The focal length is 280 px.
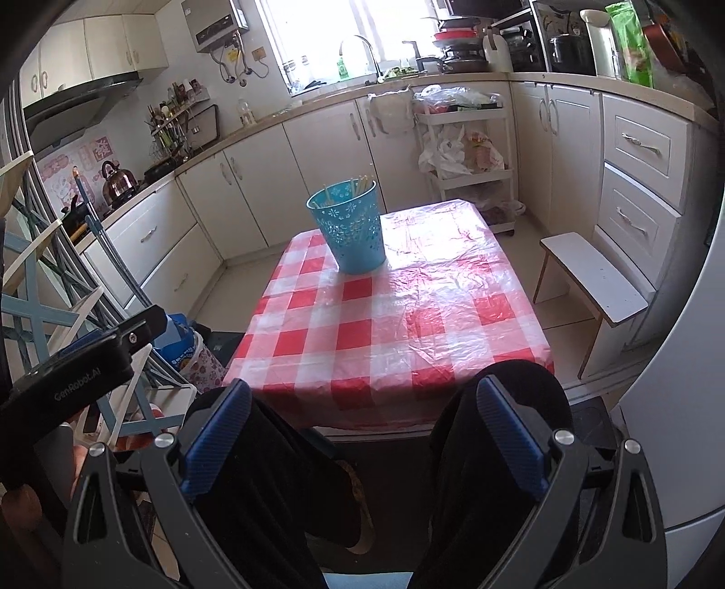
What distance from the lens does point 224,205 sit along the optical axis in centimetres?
142.7

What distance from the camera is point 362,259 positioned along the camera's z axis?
534 mm

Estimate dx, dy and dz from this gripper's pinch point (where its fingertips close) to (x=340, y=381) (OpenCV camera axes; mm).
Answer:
(-34, 71, 246)

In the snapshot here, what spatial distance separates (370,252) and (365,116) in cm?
95.7

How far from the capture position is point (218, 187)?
4.414 feet

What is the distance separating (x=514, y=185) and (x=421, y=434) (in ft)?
4.041

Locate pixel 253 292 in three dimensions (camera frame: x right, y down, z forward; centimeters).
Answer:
(-60.6, -5.9, 143.9)

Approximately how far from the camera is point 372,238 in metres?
0.518

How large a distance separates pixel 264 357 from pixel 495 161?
3.846 ft

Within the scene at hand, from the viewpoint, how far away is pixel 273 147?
120.5 centimetres

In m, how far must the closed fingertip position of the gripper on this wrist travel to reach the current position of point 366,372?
0.254

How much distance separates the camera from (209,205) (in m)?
1.420

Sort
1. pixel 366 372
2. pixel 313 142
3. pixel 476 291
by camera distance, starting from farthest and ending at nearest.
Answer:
1. pixel 313 142
2. pixel 476 291
3. pixel 366 372

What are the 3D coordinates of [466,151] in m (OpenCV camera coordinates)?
(0.450, -0.674, 1.041)

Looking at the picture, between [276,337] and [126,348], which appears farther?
[276,337]

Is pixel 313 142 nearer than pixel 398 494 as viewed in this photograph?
No

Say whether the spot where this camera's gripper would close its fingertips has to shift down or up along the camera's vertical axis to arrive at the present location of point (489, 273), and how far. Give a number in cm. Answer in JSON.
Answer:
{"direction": "up", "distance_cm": 8.9}

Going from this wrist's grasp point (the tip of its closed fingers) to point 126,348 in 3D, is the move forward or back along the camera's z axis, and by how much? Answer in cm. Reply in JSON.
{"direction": "back", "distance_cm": 2.6}

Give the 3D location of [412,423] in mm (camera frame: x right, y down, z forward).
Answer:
(74, 185, 400)

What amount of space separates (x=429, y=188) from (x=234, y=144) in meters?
1.053

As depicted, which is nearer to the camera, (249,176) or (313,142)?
(313,142)

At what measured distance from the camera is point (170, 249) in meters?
1.246

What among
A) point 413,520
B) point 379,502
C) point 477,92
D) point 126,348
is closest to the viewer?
point 126,348

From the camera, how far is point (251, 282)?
1521 mm

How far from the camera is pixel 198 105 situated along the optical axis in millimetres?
1354

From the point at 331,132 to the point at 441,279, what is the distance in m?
1.069

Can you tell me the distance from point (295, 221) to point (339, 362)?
4.245 ft
